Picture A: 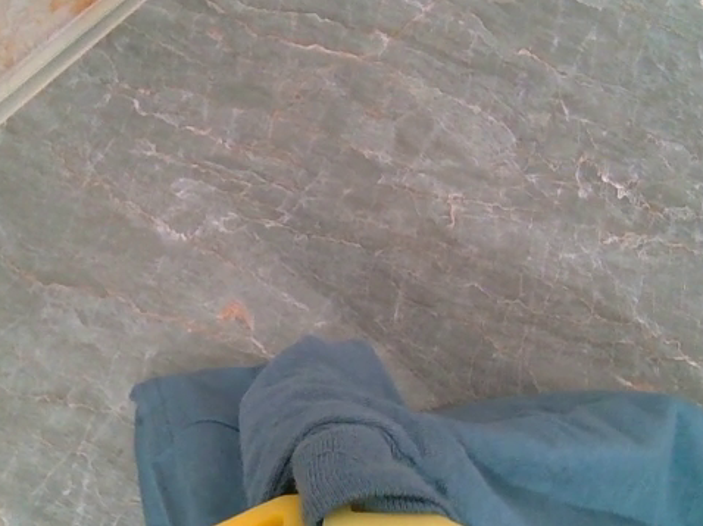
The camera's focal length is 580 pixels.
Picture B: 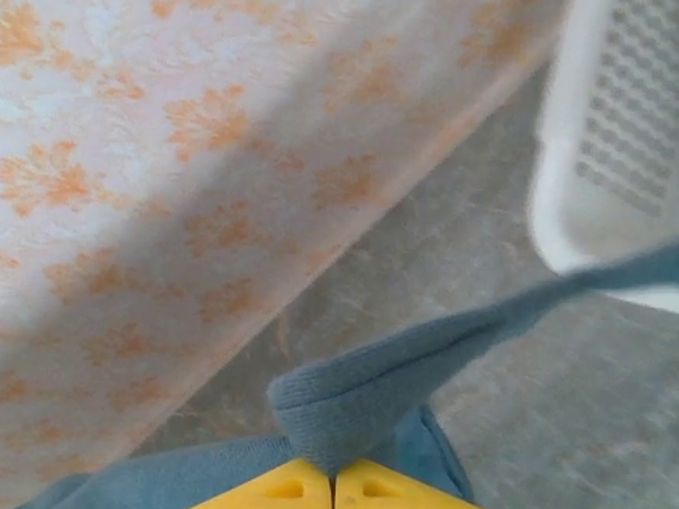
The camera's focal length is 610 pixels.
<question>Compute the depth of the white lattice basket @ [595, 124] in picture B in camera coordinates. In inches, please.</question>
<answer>11.0in</answer>
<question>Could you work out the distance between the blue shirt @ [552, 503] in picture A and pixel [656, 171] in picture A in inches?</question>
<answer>8.7in</answer>
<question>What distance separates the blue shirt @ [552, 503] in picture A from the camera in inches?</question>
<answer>11.0in</answer>
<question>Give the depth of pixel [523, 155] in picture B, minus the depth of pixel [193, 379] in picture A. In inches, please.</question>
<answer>4.2in</answer>
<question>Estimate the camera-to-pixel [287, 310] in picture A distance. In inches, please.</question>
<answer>12.3in</answer>
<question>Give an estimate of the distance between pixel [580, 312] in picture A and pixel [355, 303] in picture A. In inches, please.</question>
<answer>5.2in</answer>
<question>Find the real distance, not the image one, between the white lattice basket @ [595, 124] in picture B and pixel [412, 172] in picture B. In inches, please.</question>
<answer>7.0in</answer>
